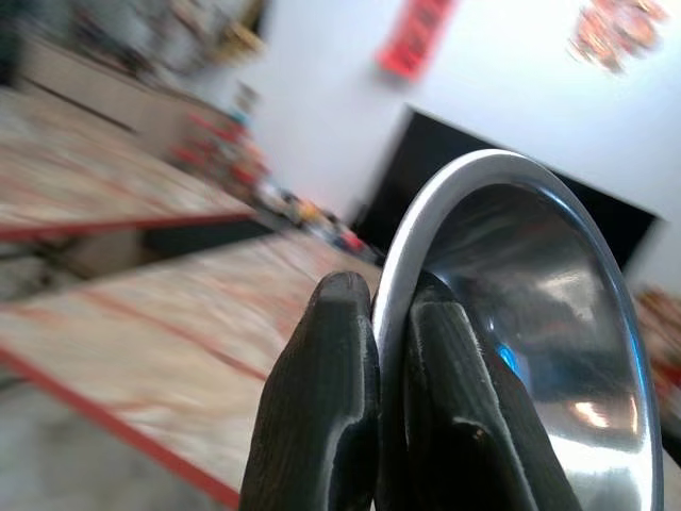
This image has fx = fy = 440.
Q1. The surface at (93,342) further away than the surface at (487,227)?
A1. yes

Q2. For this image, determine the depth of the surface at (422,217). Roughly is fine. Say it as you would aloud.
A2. three inches

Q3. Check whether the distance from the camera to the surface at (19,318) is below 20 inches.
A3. yes

